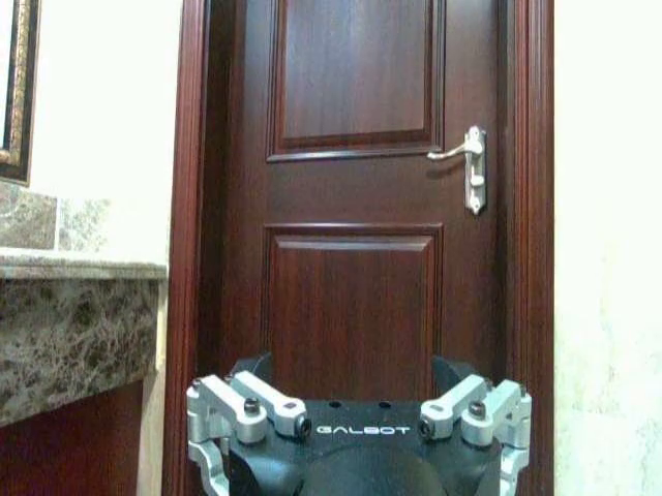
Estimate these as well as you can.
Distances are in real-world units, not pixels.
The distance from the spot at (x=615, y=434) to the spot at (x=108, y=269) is 37 in.
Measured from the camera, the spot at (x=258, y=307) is 35 in away.
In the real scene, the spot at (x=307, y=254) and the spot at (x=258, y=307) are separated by 7 in, point to point.
